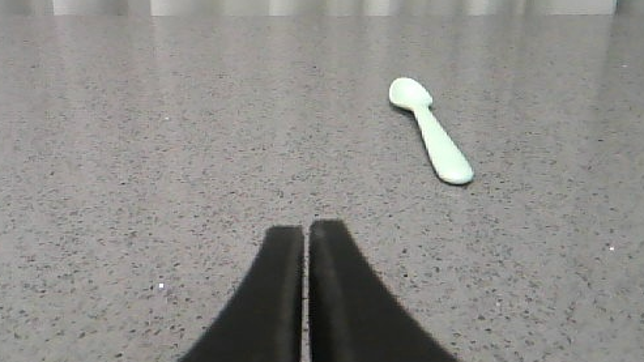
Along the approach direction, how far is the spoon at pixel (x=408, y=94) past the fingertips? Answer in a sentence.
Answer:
In the pointing direction, the distance still to close between the jaws and the spoon at pixel (x=408, y=94) is 0.375 metres.
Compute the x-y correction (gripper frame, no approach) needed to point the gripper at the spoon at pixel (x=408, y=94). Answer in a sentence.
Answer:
To line the gripper up with the spoon at pixel (x=408, y=94) in its own frame, it should move 0.090 metres to the right and 0.109 metres down.
